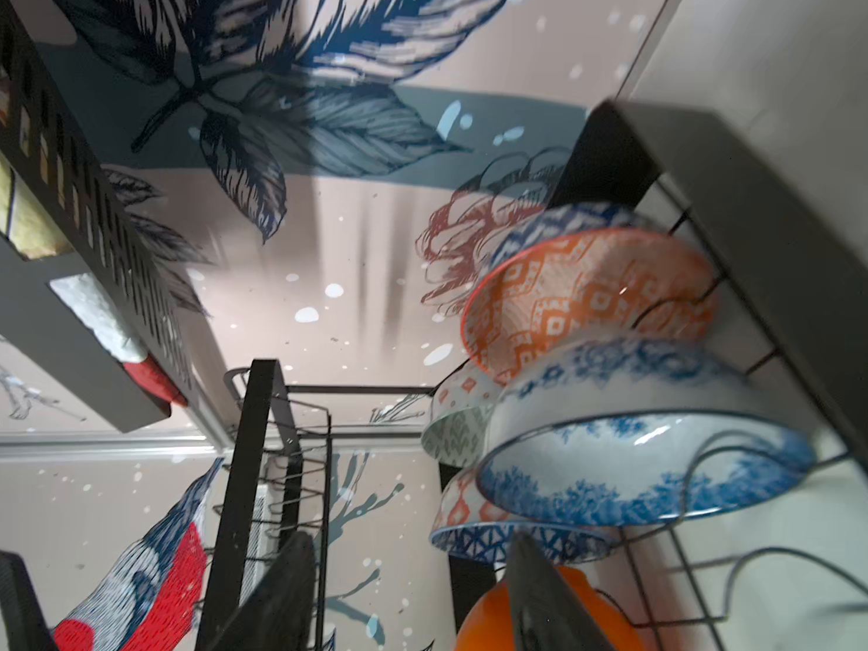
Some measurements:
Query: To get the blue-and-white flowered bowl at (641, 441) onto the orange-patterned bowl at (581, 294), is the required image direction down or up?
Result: up
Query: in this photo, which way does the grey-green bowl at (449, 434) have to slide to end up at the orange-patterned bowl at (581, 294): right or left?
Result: right
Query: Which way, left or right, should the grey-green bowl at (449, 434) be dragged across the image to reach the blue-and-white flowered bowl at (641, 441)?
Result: right
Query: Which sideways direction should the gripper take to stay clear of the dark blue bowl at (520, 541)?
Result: left
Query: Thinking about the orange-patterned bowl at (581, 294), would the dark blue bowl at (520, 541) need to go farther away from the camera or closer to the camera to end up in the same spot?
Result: farther
